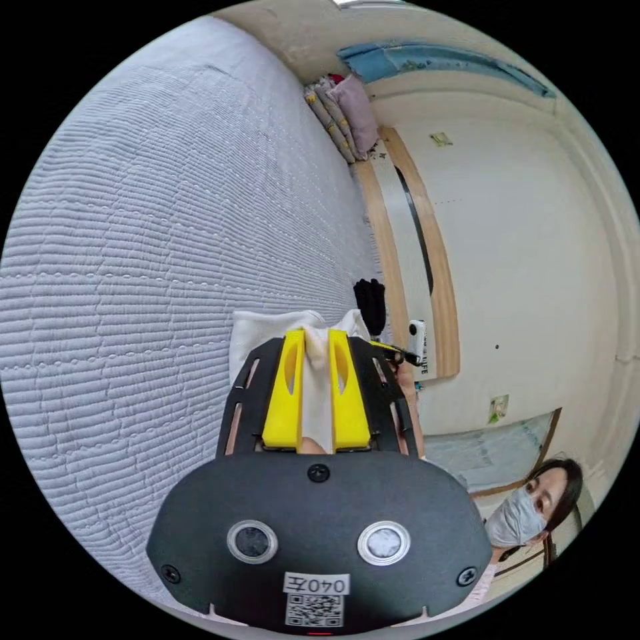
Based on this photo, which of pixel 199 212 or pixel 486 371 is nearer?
pixel 199 212

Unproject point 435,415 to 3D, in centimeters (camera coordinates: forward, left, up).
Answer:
(105.5, -77.5, -61.0)

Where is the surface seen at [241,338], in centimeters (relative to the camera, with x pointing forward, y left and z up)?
(22.3, 10.1, -1.5)

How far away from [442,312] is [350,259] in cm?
70.7

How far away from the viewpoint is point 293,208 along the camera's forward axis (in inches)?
15.68

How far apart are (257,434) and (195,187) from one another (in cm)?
28.0

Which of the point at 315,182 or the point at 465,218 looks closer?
the point at 315,182

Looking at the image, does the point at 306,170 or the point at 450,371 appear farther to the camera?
the point at 450,371

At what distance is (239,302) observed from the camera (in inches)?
9.49

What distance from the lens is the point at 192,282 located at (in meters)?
0.18

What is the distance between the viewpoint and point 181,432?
5.37 inches

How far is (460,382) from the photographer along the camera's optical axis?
0.99 meters

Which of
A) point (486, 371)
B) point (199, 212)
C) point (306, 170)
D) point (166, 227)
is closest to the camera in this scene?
point (166, 227)

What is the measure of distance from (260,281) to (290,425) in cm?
26.2

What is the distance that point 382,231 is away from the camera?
1105 millimetres

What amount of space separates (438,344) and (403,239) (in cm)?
71.1

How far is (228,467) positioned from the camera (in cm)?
4.4

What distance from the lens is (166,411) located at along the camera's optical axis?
0.13 meters

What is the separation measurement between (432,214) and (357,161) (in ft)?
2.31

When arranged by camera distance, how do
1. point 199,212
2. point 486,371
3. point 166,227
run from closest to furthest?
point 166,227 < point 199,212 < point 486,371

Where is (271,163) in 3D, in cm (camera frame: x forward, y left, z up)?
(31.7, 11.5, 36.7)

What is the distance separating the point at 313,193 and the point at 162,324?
57.4 cm

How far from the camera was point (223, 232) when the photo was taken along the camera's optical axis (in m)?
0.22
